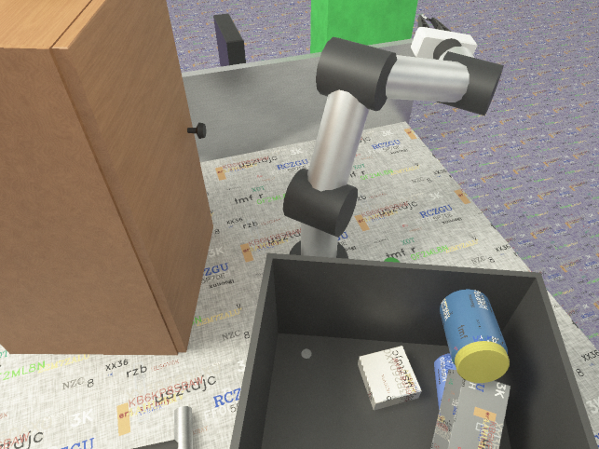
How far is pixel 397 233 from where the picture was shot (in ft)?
3.26

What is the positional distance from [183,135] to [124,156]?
24.8 cm

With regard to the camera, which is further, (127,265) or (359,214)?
(359,214)

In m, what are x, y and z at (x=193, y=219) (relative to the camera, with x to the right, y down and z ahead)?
(-0.191, -0.009, 0.833)

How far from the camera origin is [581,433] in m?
0.50

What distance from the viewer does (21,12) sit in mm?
446

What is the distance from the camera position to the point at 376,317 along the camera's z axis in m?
0.76

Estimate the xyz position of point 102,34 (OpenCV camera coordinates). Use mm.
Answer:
(-196, -190, 463)

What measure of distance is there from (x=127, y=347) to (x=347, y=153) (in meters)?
0.49

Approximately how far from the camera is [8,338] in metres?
0.78

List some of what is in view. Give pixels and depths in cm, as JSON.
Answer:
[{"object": "jar", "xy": [473, 336], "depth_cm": 57.3}, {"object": "box", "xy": [388, 377], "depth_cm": 73.8}]

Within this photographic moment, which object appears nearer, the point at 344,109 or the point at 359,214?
the point at 344,109

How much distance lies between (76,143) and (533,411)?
2.185ft

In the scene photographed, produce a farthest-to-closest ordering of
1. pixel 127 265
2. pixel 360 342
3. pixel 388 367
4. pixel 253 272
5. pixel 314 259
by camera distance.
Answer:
pixel 253 272 > pixel 360 342 > pixel 388 367 > pixel 314 259 > pixel 127 265

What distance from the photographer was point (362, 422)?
72.1 centimetres

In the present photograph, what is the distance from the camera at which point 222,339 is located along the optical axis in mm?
827

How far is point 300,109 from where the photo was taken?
3.732 feet

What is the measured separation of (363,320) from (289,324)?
13.1 centimetres
